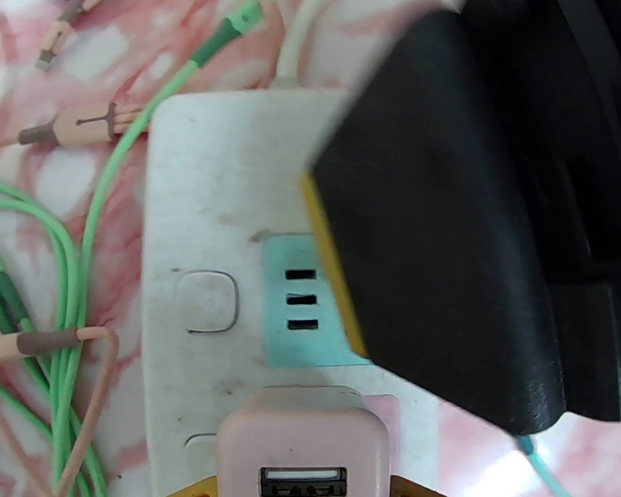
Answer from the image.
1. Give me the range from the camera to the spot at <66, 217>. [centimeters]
From where the picture was taken, the spot at <66, 217> is about 14.5 centimeters away.
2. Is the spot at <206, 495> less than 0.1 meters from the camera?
yes
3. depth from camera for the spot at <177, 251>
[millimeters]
The camera is separated from the spot at <177, 251> by 114 millimeters.
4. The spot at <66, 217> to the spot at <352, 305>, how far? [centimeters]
The distance from the spot at <66, 217> to the spot at <352, 305> is 11.6 centimeters.
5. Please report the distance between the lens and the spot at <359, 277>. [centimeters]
The distance between the lens and the spot at <359, 277> is 7.7 centimeters.
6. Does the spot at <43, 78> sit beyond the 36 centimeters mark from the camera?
no
